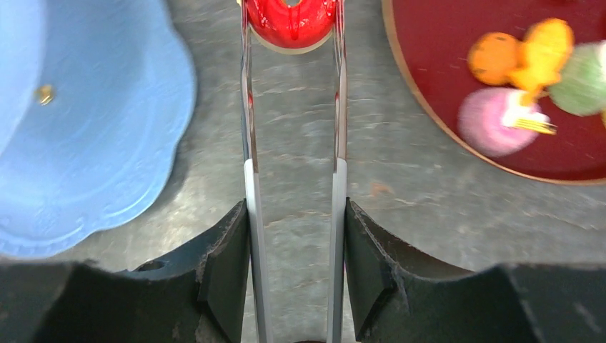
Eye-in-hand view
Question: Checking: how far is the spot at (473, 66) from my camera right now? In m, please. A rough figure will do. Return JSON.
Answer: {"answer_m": 0.26}

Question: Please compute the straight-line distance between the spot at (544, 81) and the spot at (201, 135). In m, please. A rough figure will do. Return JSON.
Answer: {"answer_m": 0.28}

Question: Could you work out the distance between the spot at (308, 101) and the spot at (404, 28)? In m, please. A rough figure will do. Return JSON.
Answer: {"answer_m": 0.10}

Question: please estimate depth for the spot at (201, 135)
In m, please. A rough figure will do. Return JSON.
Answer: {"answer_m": 0.26}

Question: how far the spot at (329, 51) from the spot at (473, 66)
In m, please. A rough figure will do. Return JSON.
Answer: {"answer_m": 0.12}

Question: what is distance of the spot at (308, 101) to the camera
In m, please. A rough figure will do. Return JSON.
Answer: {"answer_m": 0.26}

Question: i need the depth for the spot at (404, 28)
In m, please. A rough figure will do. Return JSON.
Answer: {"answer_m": 0.26}

